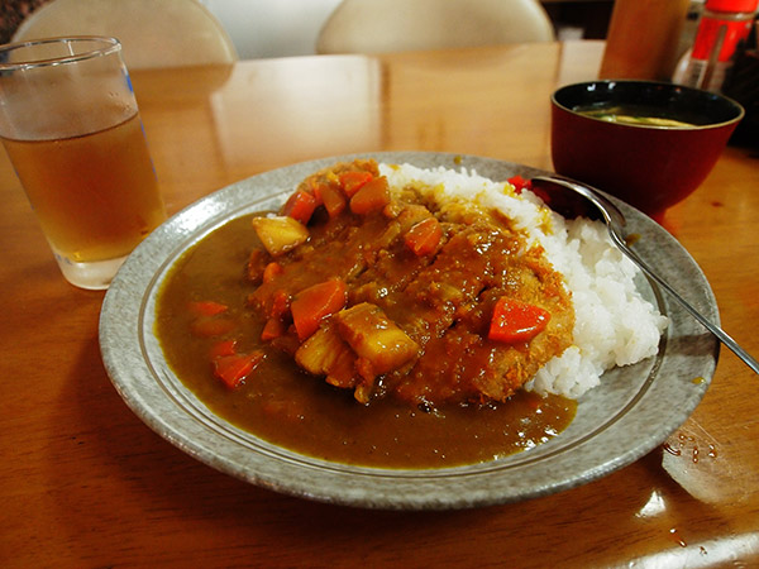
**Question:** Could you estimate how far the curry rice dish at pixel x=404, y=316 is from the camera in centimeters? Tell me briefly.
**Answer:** It's roughly 30.1 centimeters from the lens.

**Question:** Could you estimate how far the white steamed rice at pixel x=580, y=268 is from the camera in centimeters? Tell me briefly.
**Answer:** It's roughly 34.6 centimeters from the lens.

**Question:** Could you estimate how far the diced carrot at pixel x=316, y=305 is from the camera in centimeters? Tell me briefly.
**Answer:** It's roughly 31.1 centimeters from the lens.

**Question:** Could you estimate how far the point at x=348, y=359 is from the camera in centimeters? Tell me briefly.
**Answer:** It's roughly 29.1 centimeters from the lens.

